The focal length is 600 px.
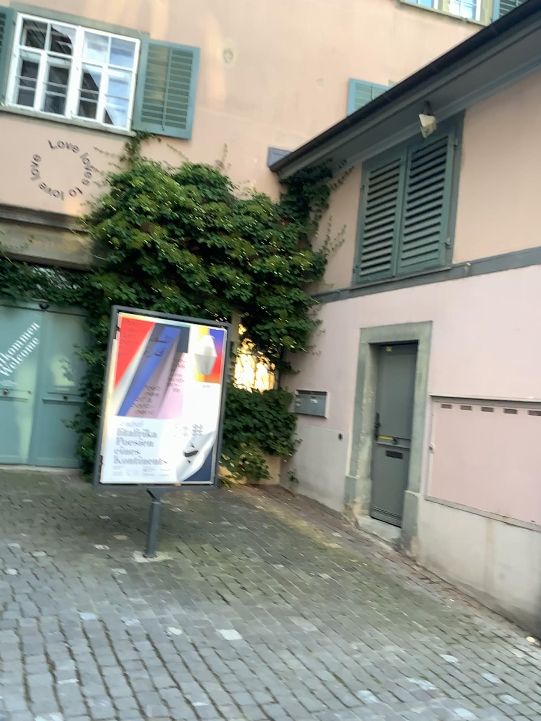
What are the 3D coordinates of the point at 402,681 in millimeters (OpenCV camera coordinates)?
(736, 1814, 3307)

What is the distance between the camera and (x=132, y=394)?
15.4ft

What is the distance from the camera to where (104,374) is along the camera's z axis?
4625 mm

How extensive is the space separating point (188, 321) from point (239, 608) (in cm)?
227

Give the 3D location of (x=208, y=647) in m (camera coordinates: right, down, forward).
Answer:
(-0.33, 1.61, 3.27)

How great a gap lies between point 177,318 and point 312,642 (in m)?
2.65

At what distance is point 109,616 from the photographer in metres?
3.45

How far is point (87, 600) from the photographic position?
3635 mm

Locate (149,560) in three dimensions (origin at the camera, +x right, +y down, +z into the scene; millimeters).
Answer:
(-885, 1531, 4418)

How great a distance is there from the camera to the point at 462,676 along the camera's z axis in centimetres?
350

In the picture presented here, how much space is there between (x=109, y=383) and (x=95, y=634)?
189 cm

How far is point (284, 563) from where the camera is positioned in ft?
16.1

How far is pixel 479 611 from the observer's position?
182 inches

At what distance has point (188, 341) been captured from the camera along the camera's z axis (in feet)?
16.3

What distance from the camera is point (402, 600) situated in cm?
455
